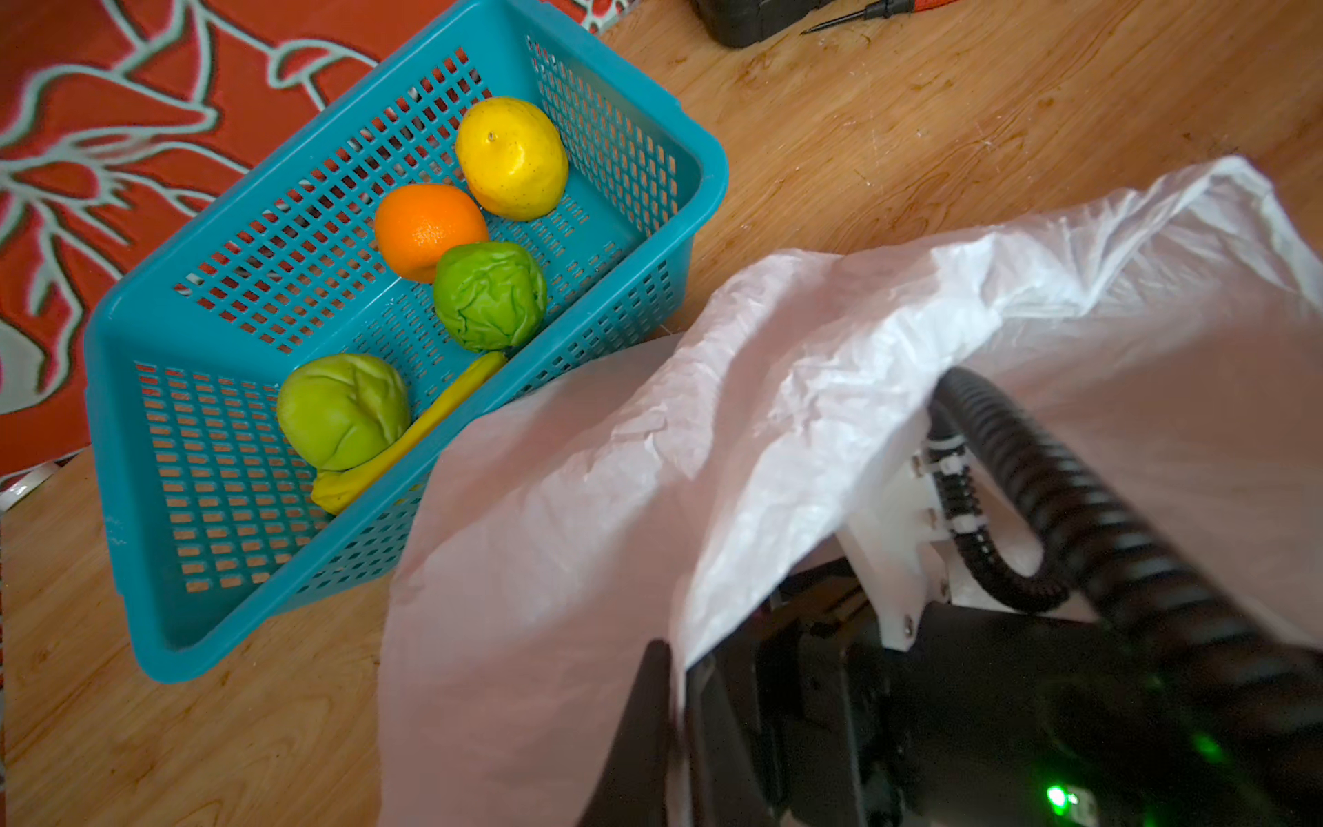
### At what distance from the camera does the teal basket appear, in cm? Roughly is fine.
35 cm

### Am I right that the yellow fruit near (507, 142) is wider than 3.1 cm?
Yes

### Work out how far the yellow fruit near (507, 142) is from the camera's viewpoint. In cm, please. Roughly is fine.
32 cm

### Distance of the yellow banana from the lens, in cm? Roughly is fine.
30 cm

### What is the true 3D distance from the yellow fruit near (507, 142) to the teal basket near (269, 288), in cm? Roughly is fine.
21 cm

